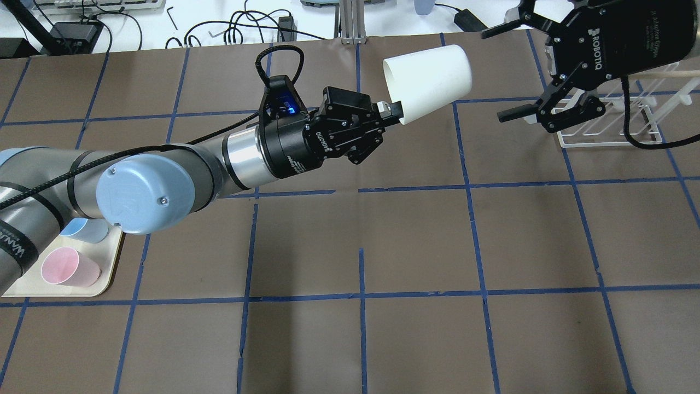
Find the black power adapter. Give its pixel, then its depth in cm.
(468, 22), 115.2 cm
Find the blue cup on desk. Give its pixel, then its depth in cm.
(423, 7), 118.0 cm
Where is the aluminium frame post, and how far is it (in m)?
(353, 12), 0.971 m
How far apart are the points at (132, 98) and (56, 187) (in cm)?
76.1
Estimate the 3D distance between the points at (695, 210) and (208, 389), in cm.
107.7
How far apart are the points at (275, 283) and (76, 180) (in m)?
0.48
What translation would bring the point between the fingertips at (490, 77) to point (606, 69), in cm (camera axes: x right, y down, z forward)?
10.4, 0.2, -3.6
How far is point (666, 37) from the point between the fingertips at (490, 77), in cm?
15.3
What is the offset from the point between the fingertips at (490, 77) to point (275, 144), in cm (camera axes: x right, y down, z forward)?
-24.5, 6.9, 3.3
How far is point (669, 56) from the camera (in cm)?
35.8
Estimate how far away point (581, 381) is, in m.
0.70
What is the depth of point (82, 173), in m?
0.38
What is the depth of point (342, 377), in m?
0.72
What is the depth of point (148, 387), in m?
0.74
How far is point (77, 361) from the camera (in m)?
0.77
